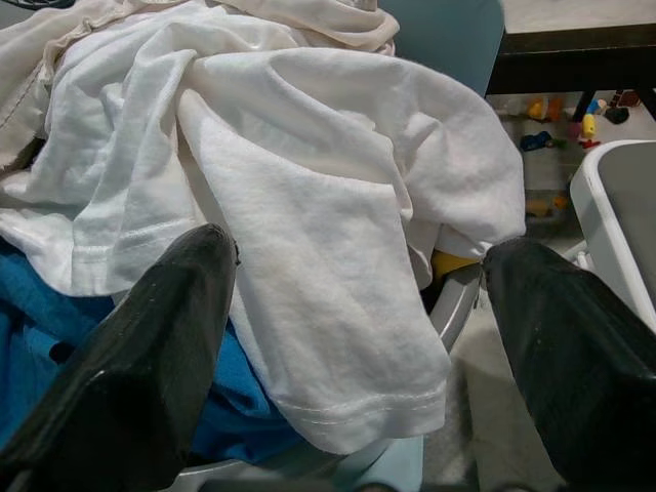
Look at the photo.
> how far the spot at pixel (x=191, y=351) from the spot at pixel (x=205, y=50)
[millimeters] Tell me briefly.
About 115 millimetres apart.
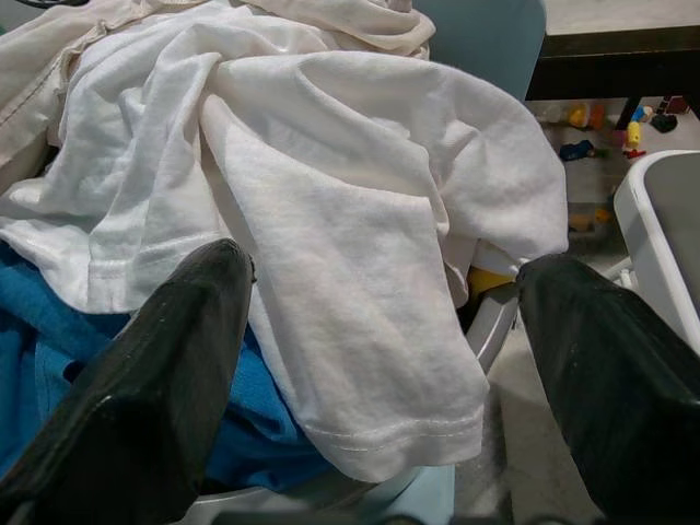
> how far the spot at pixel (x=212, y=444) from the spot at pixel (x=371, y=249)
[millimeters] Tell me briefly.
About 71 millimetres apart.
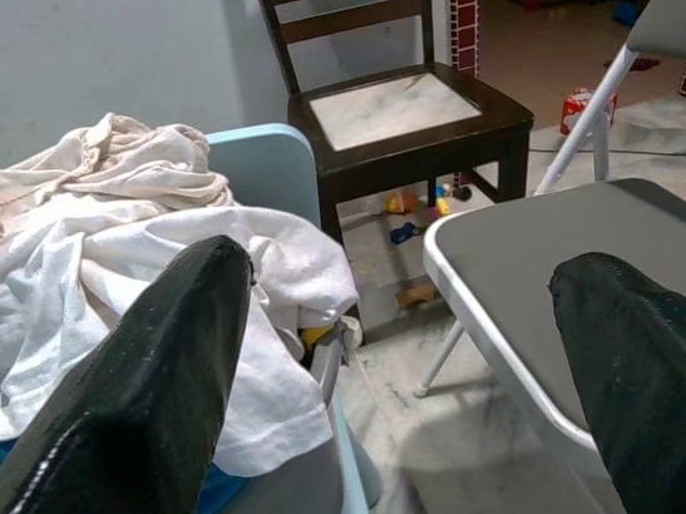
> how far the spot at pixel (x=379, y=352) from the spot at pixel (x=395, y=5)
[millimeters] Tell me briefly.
About 761 millimetres apart.
